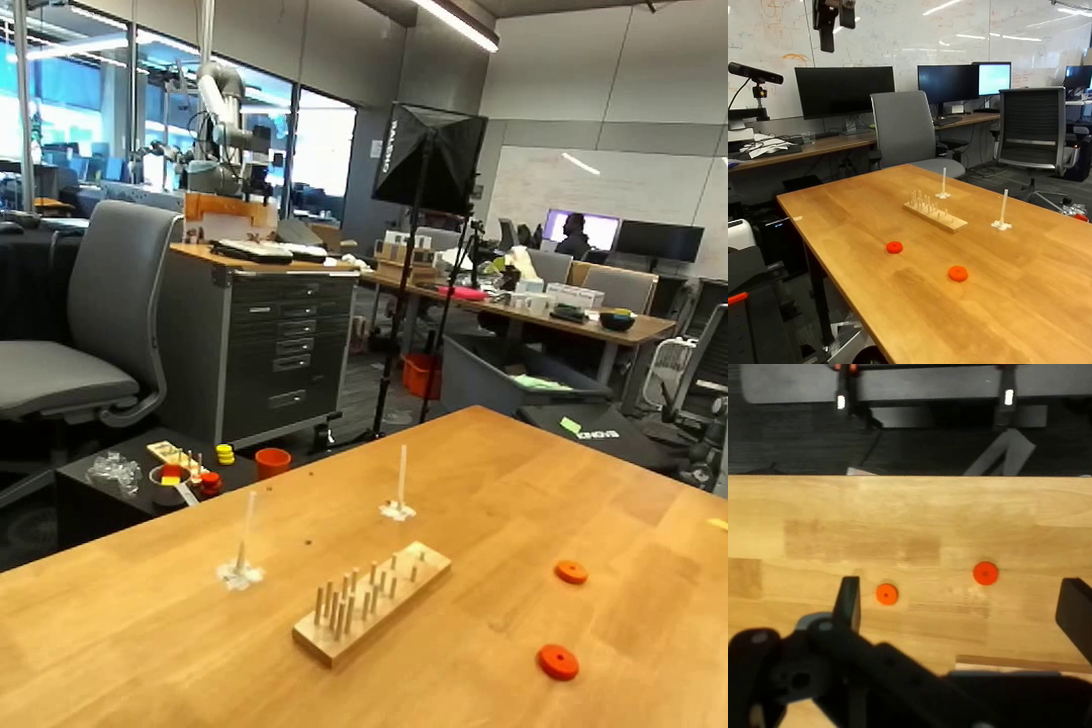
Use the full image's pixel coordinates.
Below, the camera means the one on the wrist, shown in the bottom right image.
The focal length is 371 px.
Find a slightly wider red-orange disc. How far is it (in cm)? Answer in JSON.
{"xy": [985, 573], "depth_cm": 57.5}
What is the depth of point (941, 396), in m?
0.535
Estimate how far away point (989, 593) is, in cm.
58.7
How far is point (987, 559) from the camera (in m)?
0.578
